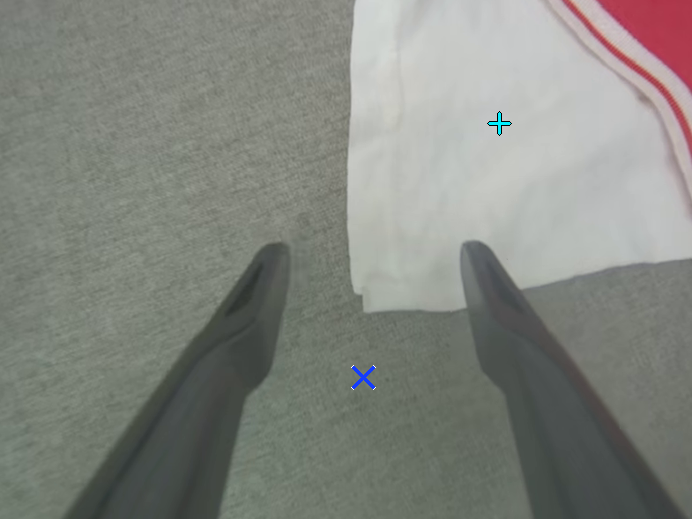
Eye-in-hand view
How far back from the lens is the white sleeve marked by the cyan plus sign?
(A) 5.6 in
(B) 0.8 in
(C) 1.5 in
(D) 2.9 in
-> (A)
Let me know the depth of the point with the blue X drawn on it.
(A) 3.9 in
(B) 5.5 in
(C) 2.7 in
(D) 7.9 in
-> (B)
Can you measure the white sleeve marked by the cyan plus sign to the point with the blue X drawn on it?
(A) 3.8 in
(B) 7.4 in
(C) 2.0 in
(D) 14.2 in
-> (A)
